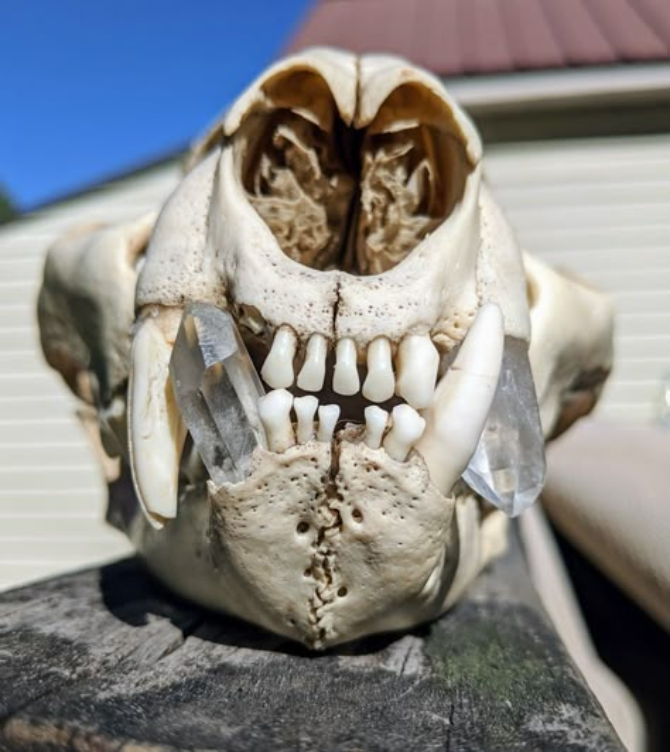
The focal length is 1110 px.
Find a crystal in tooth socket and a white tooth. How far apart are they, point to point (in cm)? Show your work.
Crystal in tooth socket: pixel (216, 392), depth ≈ 18.1 cm
White tooth: pixel (154, 426), depth ≈ 18.6 cm
Offset in the image plane ≈ 1.2 cm
Depth offset = 18.6 - 18.1 = 0.5 cm
Total distance = sqrt(offset in the image plane^2 + depth offset^2) = sqrt(1.2^2 + 0.5^2) = 1.3 cm
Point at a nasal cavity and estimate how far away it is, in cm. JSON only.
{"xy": [352, 174], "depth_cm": 21.0}
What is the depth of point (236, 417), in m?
0.18
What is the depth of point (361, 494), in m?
0.17
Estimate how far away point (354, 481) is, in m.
0.17
